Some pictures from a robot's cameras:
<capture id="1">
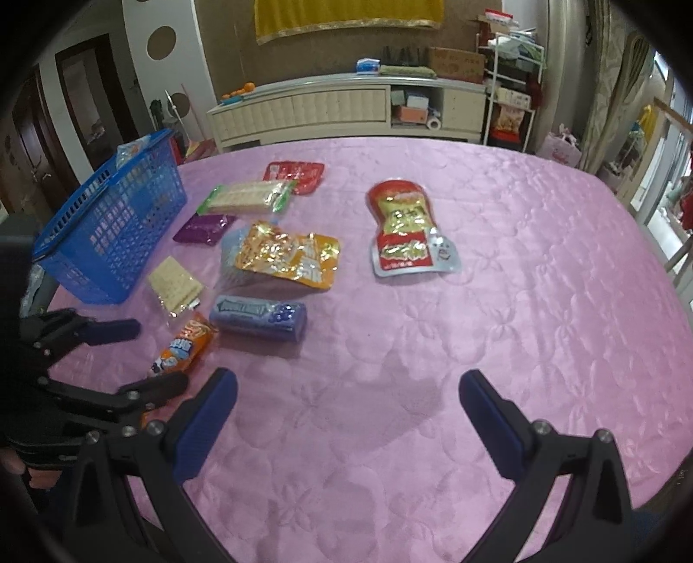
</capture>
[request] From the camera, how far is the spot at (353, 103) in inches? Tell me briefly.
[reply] That's 47.4 inches.
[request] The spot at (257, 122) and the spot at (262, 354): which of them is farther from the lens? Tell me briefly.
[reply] Farther: the spot at (257, 122)
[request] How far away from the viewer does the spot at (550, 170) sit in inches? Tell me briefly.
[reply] I'd estimate 13.7 inches.
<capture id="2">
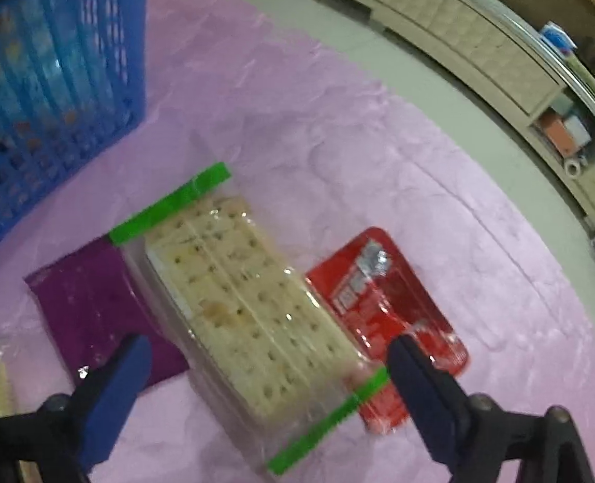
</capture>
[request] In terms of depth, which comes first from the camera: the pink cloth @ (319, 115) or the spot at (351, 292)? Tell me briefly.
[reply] The spot at (351, 292) is nearer.
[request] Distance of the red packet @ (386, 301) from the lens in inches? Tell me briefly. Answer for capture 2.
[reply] The camera is 5.8 inches from the red packet @ (386, 301).
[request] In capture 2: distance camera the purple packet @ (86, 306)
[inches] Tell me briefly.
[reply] The purple packet @ (86, 306) sits about 4.6 inches away.
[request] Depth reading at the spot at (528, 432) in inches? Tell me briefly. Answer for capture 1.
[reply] It's 2.4 inches away.
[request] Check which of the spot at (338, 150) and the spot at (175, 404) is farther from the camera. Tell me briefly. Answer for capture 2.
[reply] The spot at (338, 150) is the more distant one.
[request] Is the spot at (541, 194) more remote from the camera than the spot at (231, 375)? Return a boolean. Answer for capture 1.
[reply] true
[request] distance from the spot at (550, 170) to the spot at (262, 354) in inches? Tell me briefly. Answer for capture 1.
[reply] It's about 21.5 inches.
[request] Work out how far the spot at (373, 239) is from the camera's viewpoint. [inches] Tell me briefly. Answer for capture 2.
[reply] Somewhere near 6.4 inches.
